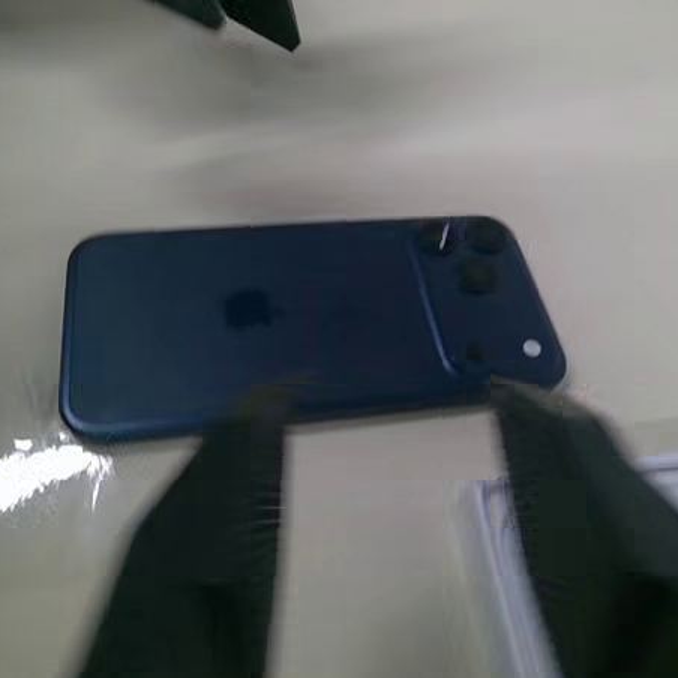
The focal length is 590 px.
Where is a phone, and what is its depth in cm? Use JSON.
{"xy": [381, 315], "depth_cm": 19.9}
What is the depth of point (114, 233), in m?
0.202
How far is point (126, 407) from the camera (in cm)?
17.3
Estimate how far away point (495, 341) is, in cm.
19.6
